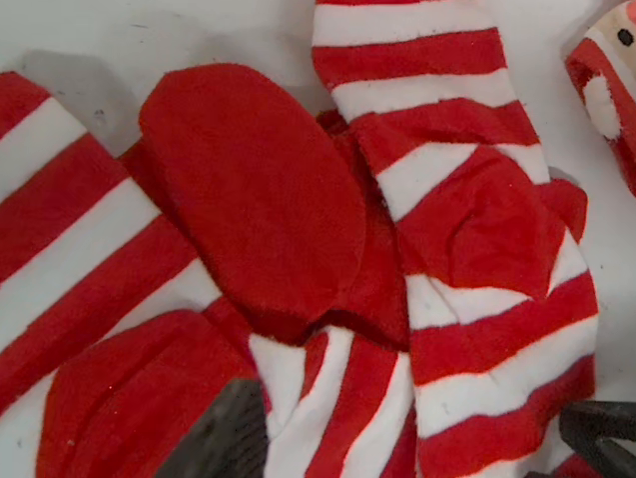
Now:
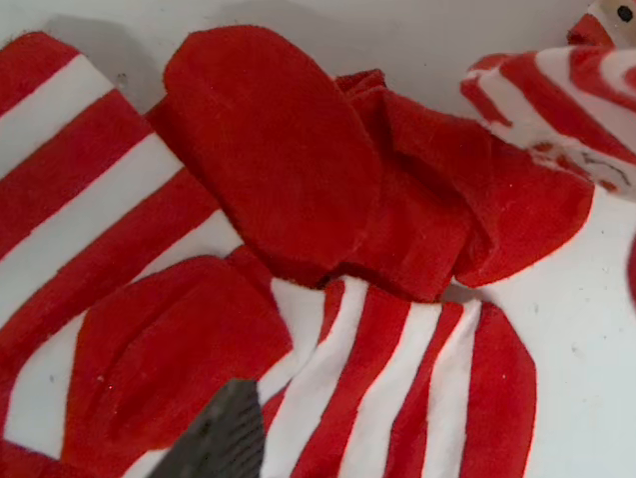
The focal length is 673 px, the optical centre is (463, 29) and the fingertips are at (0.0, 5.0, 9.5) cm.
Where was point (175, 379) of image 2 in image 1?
[148, 442]
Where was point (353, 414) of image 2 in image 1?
[338, 469]
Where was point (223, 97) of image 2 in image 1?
[200, 140]
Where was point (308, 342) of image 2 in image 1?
[288, 400]
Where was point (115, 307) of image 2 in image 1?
[86, 365]
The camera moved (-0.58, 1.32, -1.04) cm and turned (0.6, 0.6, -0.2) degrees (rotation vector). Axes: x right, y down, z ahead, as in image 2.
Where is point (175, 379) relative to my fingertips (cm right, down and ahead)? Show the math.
In image 1: (148, 442)
Lens distortion: small
Without the rotation = (148, 442) rotated by (-0.6, -0.6, 0.2) degrees = (136, 453)
Parallax in y = 453 − 379 = 74 px
Pixels from centre = 453 − 29 = 424 px
Depth = (focal length × move down − pixels from centre × move ahead) ÷ parallax = (673 × 1.32 − 424 × (-1.04)) ÷ 74 = (888.36 − (-440.96)) ÷ 74 = 1329.32 ÷ 74 = 18.0 cm
Right of the camera ≈ -7.7 cm
Down from the camera ≈ 8.8 cm
Offset = (right, down, depth) − fingertips = (-7.7, 8.8, 18.0) − (0.0, 5.0, 9.5) = (-7.7, 3.8, 8.5) cm
Is that point where the fingertips would close? no
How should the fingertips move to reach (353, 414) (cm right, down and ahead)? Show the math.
In image 1: (338, 469)
Lens distortion: small
Without the rotation = (338, 469) rotated by (-0.6, -0.6, 0.2) degrees = (328, 480)
Parallax in y = 480 − 414 = 66 px
Pixels from centre = 480 − 29 = 451 px
Depth = (focal length × move down − pixels from centre × move ahead) ÷ parallax = (673 × 1.32 − 451 × (-1.04)) ÷ 66 = (888.36 − (-469.04)) ÷ 66 = 1357.4 ÷ 66 = 20.6 cm
Right of the camera ≈ -3.4 cm
Down from the camera ≈ 11.0 cm
Offset = (right, down, depth) − fingertips = (-3.4, 11.0, 20.6) − (0.0, 5.0, 9.5) = (-3.4, 6.0, 11.1) cm
Is that point where the fingertips would close? no
